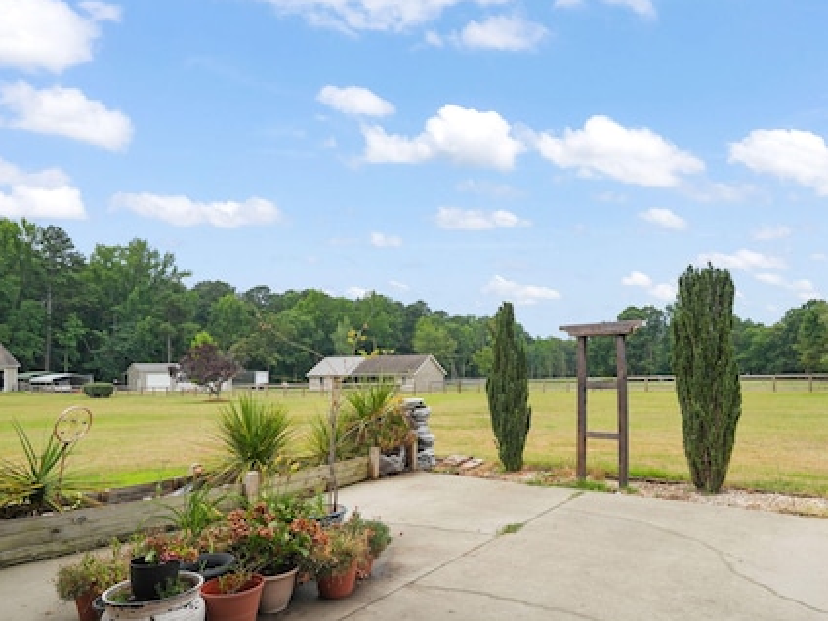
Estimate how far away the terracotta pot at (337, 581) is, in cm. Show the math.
Opposite edges: (317, 581), (356, 581)
Physical size ≈ 25.3 cm
Size in pixels = 356 - 317 = 39 px
Focal length ≈ 550 px
Distance from the camera = focal length * physical size / size in pixels = 550 * 25.3 / 39 = 356.8 cm
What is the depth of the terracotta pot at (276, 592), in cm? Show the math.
Opposite edges: (296, 570), (261, 613)
Physical size ≈ 34.0 cm
Size in pixels = sqrt((296 - 261)^2 + (613 - 570)^2) = 55 px
Distance from the camera = focal length * physical size / size in pixels = 550 * 34.0 / 55 = 340.0 cm
